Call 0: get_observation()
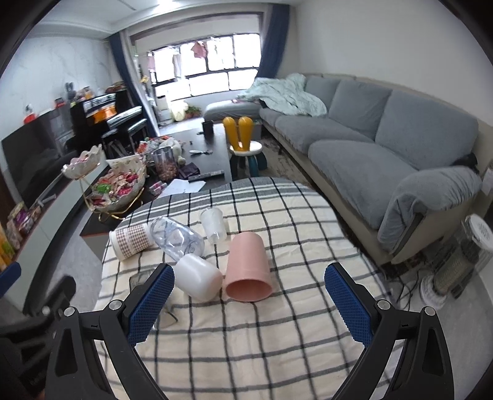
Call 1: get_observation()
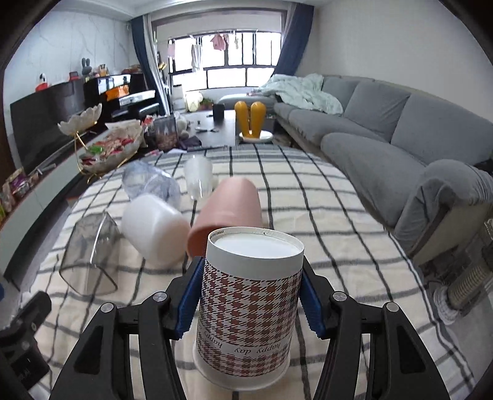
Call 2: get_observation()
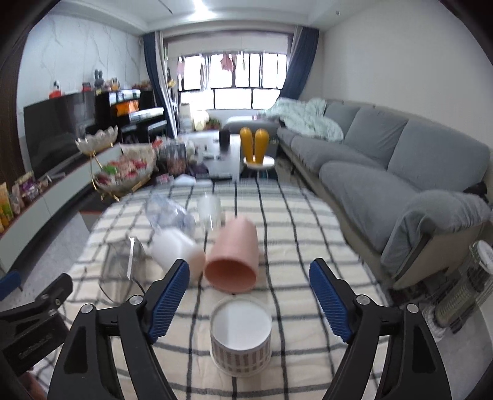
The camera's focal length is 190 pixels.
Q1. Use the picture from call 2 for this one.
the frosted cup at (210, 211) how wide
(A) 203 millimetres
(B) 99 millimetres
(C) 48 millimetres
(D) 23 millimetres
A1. (C) 48 millimetres

